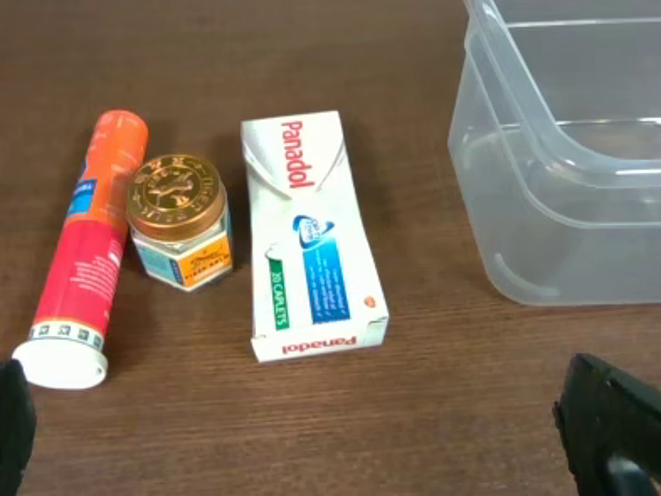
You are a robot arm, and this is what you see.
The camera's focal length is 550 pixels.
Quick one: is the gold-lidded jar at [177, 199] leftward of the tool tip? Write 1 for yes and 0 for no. 1
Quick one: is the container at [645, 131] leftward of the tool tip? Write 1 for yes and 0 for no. 0
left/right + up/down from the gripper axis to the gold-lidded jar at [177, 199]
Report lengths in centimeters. To center the gold-lidded jar at [177, 199] on the tool axis, the gripper moves 5.0 cm to the left and 2.7 cm down.
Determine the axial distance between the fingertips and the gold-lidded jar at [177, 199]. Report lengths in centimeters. The gripper's remaining advance to be level with the gold-lidded jar at [177, 199] is 12.7 cm.
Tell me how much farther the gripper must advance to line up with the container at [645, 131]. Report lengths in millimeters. Counting only the direction the gripper points, the container at [645, 131] is ahead of the jaw tips by 224 mm.
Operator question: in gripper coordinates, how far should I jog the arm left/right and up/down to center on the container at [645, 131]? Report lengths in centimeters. The in-plane displacement from the gripper axis to the container at [645, 131] amounts to 19.6 cm to the right and 3.2 cm down.
